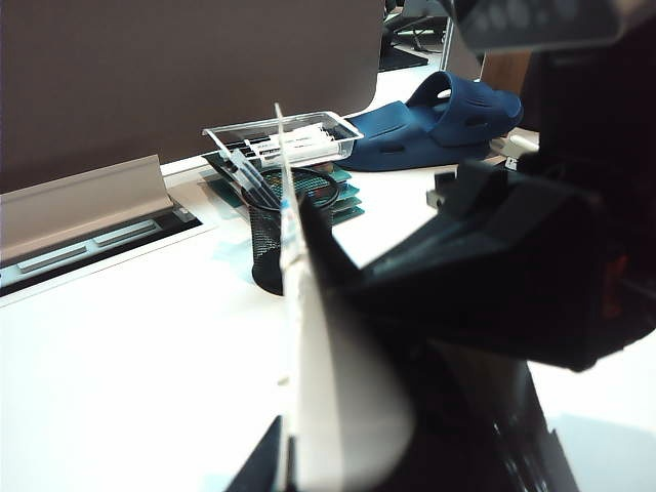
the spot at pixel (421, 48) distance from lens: 128.9cm.
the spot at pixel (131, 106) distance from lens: 55.6cm.
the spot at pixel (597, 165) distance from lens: 15.6cm.
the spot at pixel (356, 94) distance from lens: 79.2cm.
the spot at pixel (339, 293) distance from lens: 15.2cm.
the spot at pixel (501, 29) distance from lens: 15.0cm.
